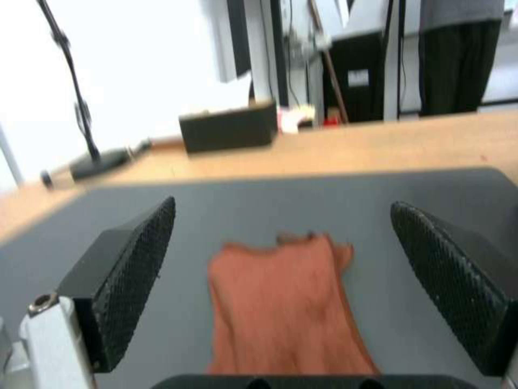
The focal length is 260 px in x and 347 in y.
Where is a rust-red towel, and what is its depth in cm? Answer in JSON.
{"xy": [285, 322], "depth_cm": 22.2}
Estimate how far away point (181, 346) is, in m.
0.233
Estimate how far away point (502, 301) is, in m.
0.070
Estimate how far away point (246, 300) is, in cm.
25.1
